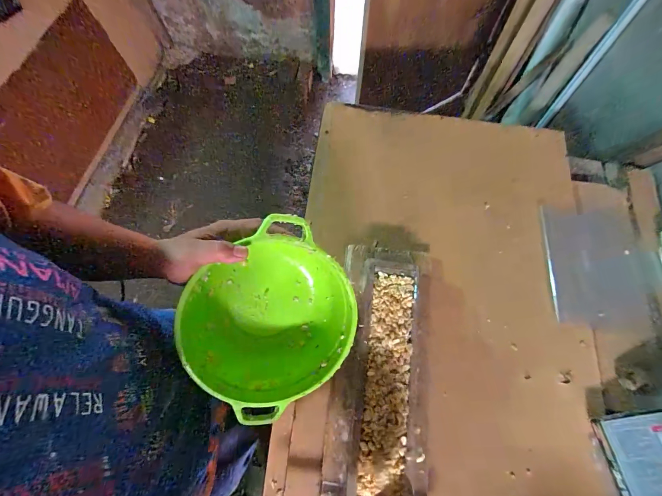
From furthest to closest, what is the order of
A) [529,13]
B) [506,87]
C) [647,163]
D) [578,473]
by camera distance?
[506,87]
[529,13]
[647,163]
[578,473]

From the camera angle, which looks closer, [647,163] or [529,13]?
[647,163]

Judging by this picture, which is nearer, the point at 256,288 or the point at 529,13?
the point at 256,288

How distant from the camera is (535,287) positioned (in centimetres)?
55.8

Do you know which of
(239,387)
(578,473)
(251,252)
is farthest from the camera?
(578,473)

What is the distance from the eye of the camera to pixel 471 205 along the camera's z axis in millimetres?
593

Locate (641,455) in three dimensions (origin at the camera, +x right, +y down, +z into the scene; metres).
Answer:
(0.461, 0.308, 0.447)

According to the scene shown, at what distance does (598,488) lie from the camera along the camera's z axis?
458mm

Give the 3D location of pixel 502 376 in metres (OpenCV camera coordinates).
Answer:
(0.286, 0.215, 0.502)

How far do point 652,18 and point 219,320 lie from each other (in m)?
1.206

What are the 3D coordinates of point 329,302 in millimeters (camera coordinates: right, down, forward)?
(-2, 82, 455)

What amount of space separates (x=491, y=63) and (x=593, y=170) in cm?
76.5

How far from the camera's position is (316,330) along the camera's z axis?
1.520 feet

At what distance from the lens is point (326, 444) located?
0.450 meters

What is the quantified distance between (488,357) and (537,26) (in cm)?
114.7

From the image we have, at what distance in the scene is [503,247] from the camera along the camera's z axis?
0.582 metres

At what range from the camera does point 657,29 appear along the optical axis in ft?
2.469

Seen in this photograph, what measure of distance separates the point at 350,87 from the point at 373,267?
5.974ft

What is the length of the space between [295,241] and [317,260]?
96 millimetres

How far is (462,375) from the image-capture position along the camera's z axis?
1.643 ft

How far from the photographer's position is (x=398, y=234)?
566 mm

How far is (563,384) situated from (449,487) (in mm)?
254

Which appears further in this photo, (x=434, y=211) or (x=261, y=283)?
(x=434, y=211)
